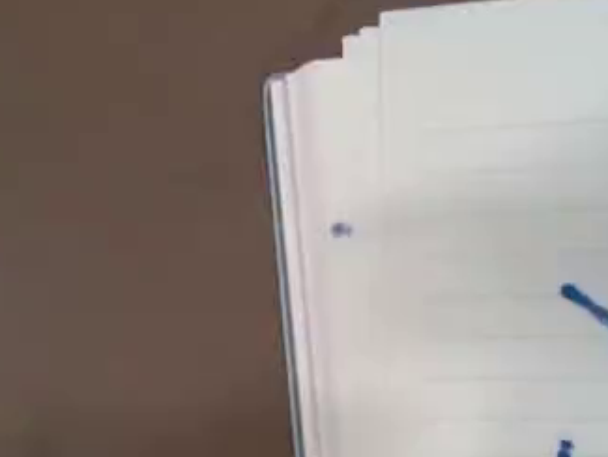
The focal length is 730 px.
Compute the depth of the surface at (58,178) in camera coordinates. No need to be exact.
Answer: around 0.15 m
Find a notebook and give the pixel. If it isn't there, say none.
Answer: (588,238)
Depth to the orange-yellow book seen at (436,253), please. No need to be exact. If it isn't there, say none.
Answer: none
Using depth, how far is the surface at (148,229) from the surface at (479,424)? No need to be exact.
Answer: around 0.08 m
